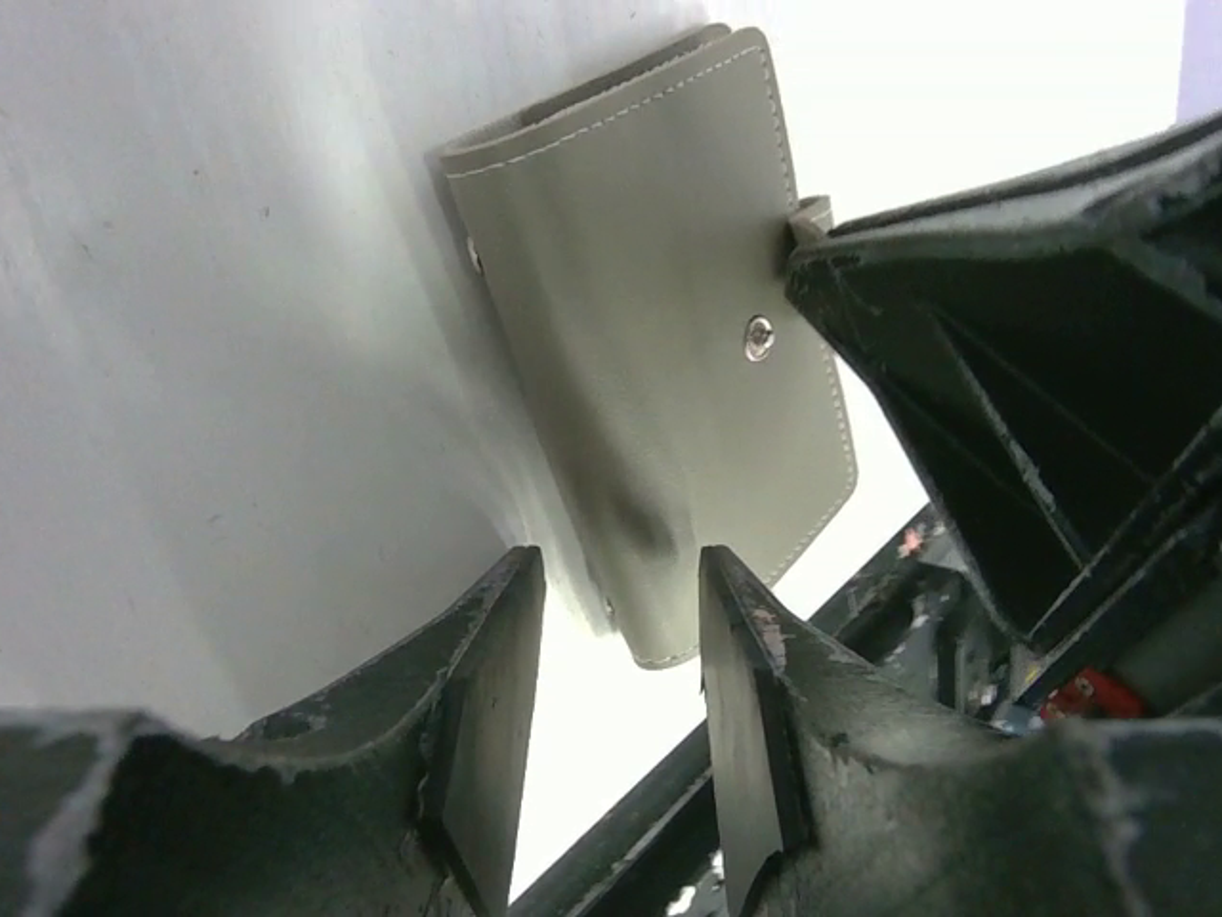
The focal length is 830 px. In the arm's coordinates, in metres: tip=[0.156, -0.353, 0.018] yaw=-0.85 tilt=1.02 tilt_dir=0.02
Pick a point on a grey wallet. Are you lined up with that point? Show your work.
Grey wallet: at (627, 199)
Where the gripper would land, going straight down: (615, 564)
Error right in the image ~ -0.005 m
Error up in the image ~ 0.062 m
Image right, in the arm's axes = (cos(yaw), sin(yaw)) = (cos(-0.85), sin(-0.85)) = (0.660, -0.751)
Image up, in the arm's axes = (-sin(yaw), cos(yaw)) = (0.751, 0.660)
Move = error right * image right + error up * image up = -0.005 * (0.660, -0.751) + 0.062 * (0.751, 0.660) = (0.043, 0.045) m
New position = tip + move = (0.156, -0.353) + (0.043, 0.045) = (0.199, -0.308) m
Distance to move = sqrt(0.043**2 + 0.045**2) = 0.062 m
Lined up (within 0.02 m)? 0.062 >= 0.02, so no
